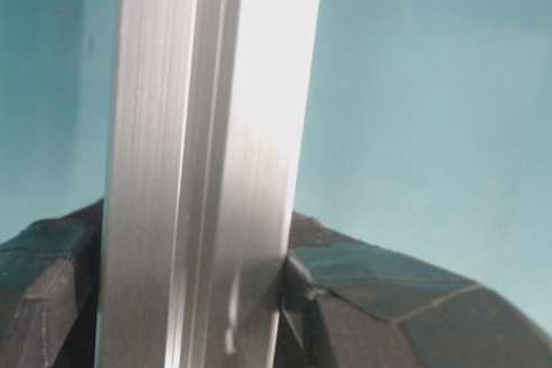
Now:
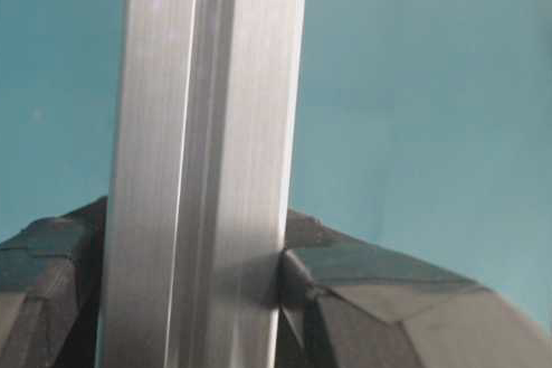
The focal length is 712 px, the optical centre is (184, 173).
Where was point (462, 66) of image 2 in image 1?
out of view
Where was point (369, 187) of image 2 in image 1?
[491, 149]
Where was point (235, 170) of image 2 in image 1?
moved
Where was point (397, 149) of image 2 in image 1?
[539, 90]
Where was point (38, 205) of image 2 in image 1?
out of view
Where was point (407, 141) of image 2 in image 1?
out of view
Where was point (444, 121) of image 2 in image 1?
out of view
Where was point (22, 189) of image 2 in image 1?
out of view
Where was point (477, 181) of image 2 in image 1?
out of view
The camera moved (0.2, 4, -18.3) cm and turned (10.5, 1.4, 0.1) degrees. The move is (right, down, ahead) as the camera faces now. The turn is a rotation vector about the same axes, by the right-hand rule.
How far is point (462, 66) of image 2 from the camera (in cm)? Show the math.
Same point in image 1: out of view, so can't triangulate
Estimated depth ≈ 52.0 cm
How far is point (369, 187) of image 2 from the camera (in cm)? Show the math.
Same point in image 1: (491, 149)
Lens distortion: small
Without the rotation = (491, 149) rotated by (-10.5, -1.4, -0.1) degrees = (474, 279)
Disparity in x = 474 - 369 = 105 px
Pixels from centre = 474 - 184 = 290 px
Depth = (focal length * move right - pixels from centre * move ahead) / disparity = (712 * 0.2 - 290 * (-18.3)) / 105 = (142.4 - (-5307)) / 105 = 5449.4 / 105 = 51.9 cm
